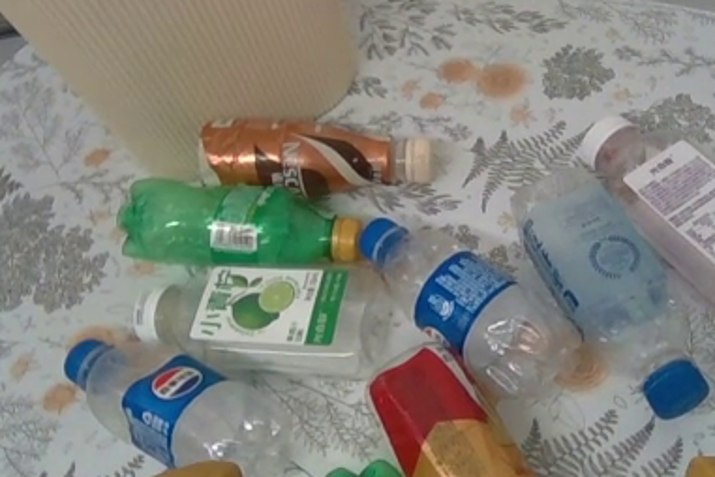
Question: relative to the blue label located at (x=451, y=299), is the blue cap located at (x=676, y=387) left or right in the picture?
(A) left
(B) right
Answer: B

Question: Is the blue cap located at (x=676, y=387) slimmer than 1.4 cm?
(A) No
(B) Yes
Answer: A

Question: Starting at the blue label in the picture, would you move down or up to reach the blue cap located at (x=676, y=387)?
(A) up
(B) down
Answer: B

